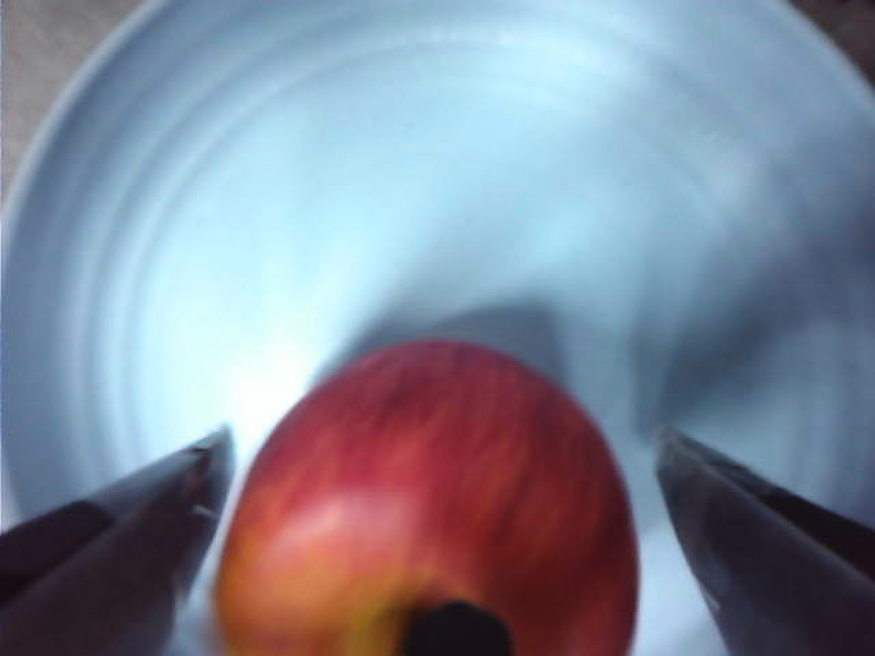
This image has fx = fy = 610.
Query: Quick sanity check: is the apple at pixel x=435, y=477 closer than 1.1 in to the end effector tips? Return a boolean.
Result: False
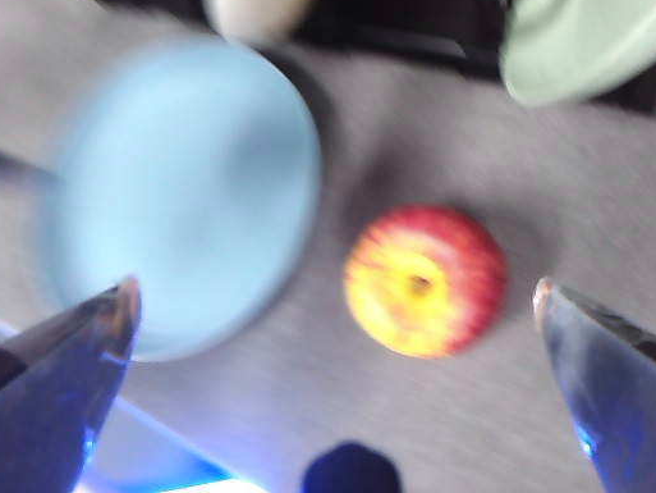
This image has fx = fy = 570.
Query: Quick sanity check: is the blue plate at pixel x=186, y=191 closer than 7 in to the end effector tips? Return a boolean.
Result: False
